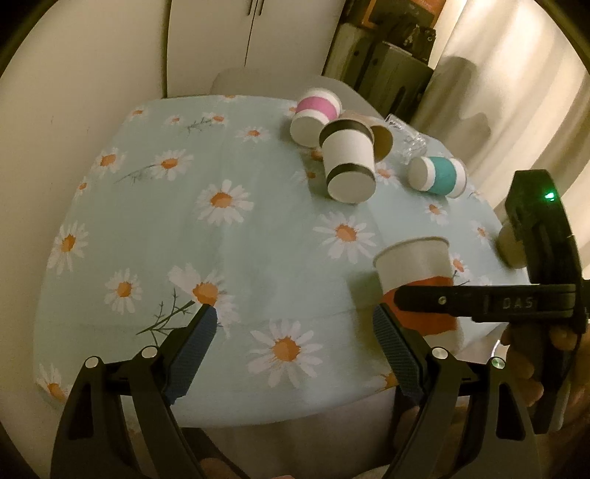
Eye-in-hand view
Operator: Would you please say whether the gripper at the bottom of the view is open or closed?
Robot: It is open.
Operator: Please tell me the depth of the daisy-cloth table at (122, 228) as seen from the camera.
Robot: roughly 17.3cm
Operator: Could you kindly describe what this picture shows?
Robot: A table with a floral cloth holds several paper cups with coloured bands, with black gripper jaws in the foreground and a hand holding a black device at the right.
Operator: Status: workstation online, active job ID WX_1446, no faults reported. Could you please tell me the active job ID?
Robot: The active job ID is WX_1446.
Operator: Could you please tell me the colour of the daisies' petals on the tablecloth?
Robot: The daisies' petals are white.
